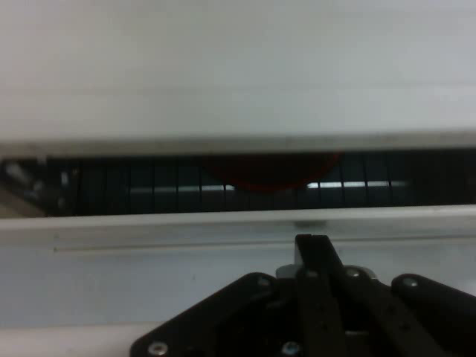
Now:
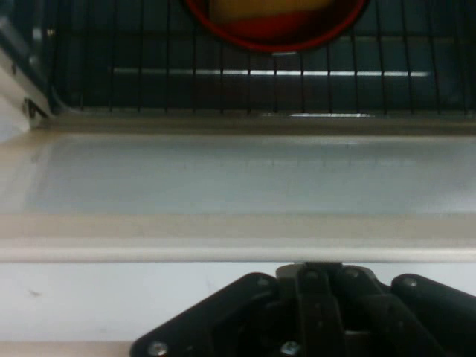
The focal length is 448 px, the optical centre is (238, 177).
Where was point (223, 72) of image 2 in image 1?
[226, 188]
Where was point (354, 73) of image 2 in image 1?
[341, 184]
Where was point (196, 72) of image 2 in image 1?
[202, 188]
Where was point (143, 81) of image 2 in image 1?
[156, 199]
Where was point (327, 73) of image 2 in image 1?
[318, 185]
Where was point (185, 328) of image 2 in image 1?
on the gripper
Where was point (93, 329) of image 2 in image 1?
out of view
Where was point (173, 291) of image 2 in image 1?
out of view
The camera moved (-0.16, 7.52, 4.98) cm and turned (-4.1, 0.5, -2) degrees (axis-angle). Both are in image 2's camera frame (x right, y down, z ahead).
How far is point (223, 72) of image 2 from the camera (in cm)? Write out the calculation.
In image 1: (226, 188)
Lens distortion: small
Corrected for the turn = (226, 188) rotated by (4.1, -0.5, 2) degrees = (222, 155)
Shift in y = 155 - 72 = 83 px
Pixels from centre = 155 - 177 = -22 px
Depth = (focal length · move down - pixels from centre · move ahead) / shift = (448 · 7.52 - (-22) · 4.98) / 83 = (3368.96 - (-109.56)) / 83 = 3478.52 / 83 = 41.9 cm
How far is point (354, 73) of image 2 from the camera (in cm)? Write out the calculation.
In image 1: (341, 184)
Lens distortion: small
Corrected for the turn = (341, 184) rotated by (4.1, -0.5, 2) degrees = (337, 155)
Shift in y = 155 - 73 = 82 px
Pixels from centre = 155 - 177 = -22 px
Depth = (focal length · move down - pixels from centre · move ahead) / shift = (448 · 7.52 - (-22) · 4.98) / 82 = (3368.96 - (-109.56)) / 82 = 3478.52 / 82 = 42.4 cm
